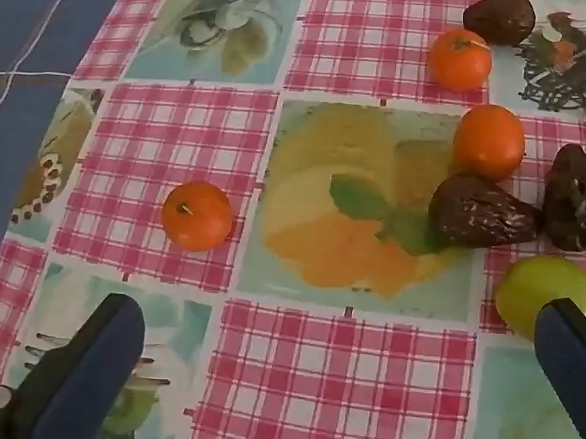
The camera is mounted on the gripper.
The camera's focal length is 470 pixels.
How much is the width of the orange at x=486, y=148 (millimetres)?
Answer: About 36 mm.
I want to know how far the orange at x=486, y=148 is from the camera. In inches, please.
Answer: About 8.5 in.
